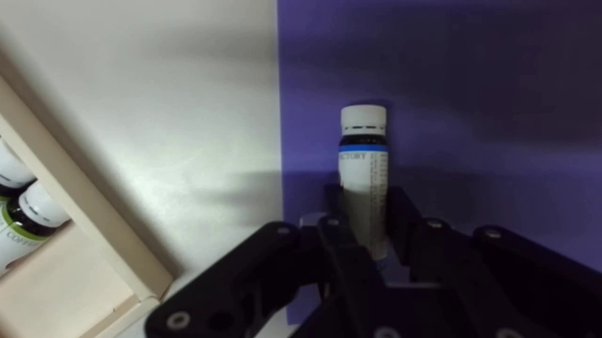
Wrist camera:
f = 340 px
- Quick one: depth of the spot at (60, 209)? Answer in a sentence.
- Relative to the camera, the spot at (60, 209) sits at a depth of 15.5 centimeters.
- Quick one: depth of the spot at (122, 39)? Answer in a sentence.
- Relative to the camera, the spot at (122, 39) sits at a depth of 17.3 centimeters.
- Quick one: depth of the spot at (303, 236)? Answer in a sentence.
- Relative to the camera, the spot at (303, 236) sits at a depth of 12.6 centimeters.
- Quick one: depth of the spot at (13, 284)? Answer in a sentence.
- Relative to the camera, the spot at (13, 284) sits at a depth of 17.7 centimeters.
- Quick one: depth of the spot at (92, 72)? Answer in a sentence.
- Relative to the camera, the spot at (92, 72) sits at a depth of 17.3 centimeters.
